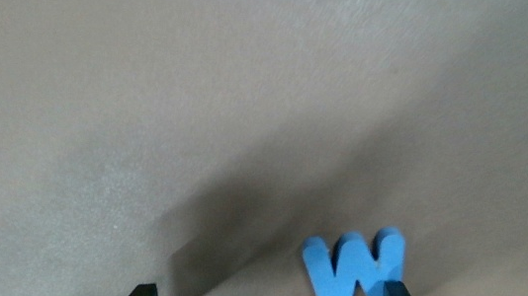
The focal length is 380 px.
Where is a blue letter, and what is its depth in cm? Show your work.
Pixel: (335, 287)
Edges: (310, 279), (402, 267)
Size in pixels = √((402 - 310)² + (279 - 267)²) = 93 px
Physical size ≈ 3.7 cm
Depth = focal length × physical size / size in pixels = 380 × 3.7 / 93 = 15.1 cm
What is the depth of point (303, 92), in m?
0.144
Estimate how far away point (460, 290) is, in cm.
15.8
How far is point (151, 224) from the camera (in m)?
0.154
